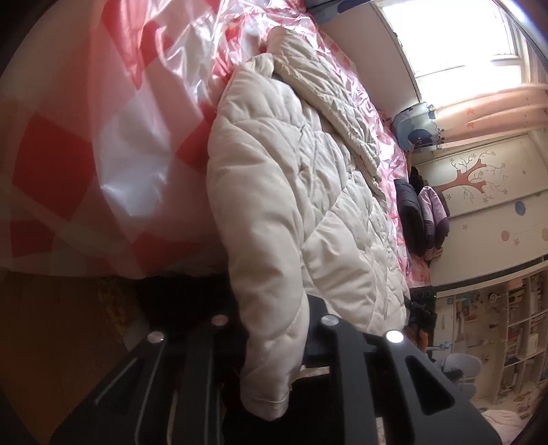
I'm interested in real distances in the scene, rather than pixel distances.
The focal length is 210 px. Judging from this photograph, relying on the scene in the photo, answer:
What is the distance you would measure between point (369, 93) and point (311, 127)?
53.04 inches

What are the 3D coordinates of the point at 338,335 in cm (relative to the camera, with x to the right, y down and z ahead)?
(2.5, 4.2, 7.3)

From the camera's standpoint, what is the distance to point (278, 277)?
0.082 metres

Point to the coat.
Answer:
(308, 219)

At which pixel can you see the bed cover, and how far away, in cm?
[113, 144], 7.3 cm

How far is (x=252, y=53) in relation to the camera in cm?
24.6

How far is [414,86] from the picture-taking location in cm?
99.4

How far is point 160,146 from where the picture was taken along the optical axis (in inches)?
3.98

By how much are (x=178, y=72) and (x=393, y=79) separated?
5.115ft

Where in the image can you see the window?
[455, 41]

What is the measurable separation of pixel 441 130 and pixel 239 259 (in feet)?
6.076

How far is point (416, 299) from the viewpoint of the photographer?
0.492 metres

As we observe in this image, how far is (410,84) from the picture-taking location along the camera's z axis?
983 mm

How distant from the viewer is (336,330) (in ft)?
0.249

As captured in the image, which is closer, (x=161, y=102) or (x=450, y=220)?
(x=161, y=102)

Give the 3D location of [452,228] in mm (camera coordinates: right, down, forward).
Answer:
(1546, -10, 1358)

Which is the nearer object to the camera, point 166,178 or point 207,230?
point 166,178

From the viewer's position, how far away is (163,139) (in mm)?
102

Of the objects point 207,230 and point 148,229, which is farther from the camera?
point 207,230

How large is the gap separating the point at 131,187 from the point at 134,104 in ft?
0.148
